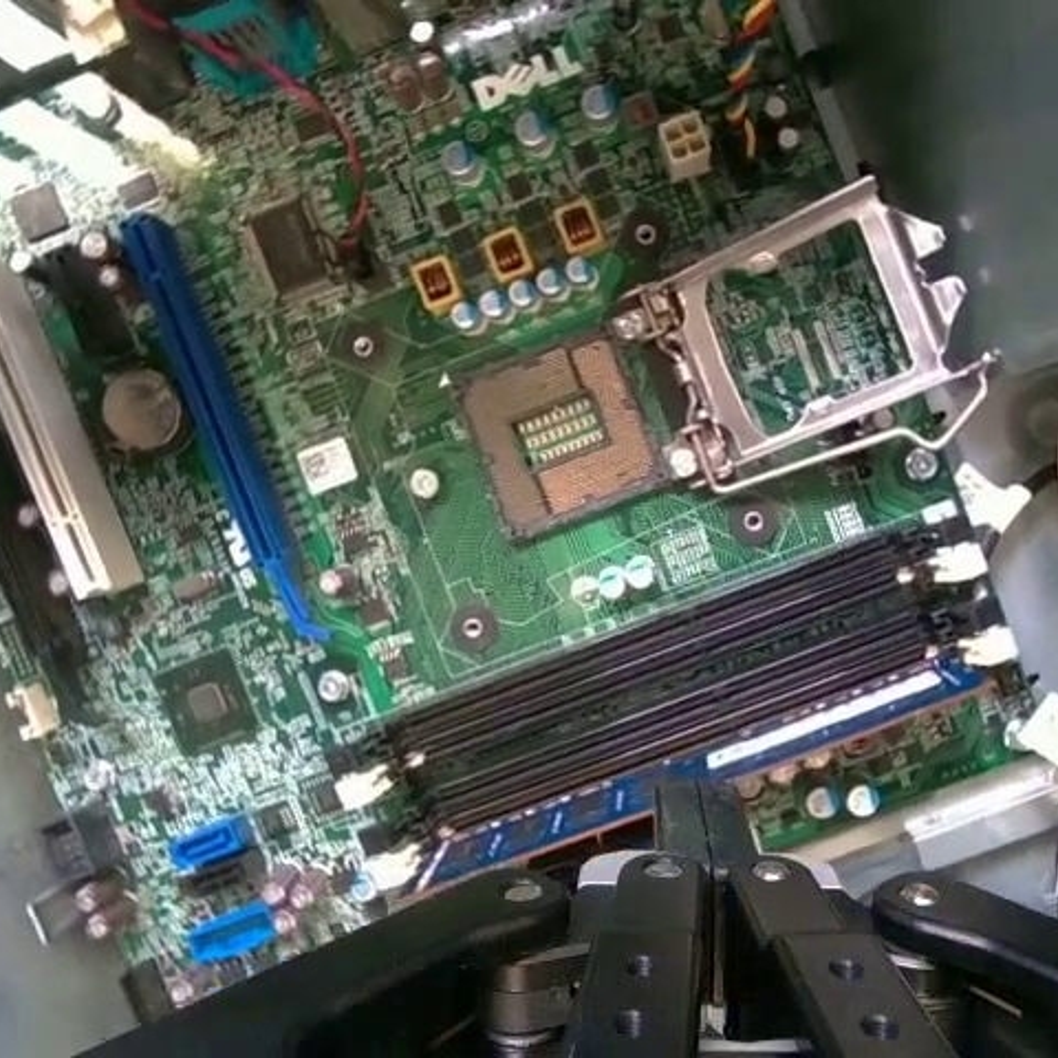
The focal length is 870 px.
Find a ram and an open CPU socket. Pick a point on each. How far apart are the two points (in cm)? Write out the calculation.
Ram: at (867, 719), depth: about 18.5 cm
Open CPU socket: at (571, 430), depth: about 21.6 cm
Gap across the image: about 9.2 cm
Depth gap = 21.6 - 18.5 = 3.1 cm
Total distance = sqrt(gap across the image^2 + depth gap^2) = sqrt(9.2^2 + 3.1^2) = 9.7 cm
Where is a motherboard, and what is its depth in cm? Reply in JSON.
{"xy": [483, 598], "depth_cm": 22.0}
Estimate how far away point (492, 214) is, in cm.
21.5
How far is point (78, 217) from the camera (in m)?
0.217
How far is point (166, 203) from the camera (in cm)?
21.7
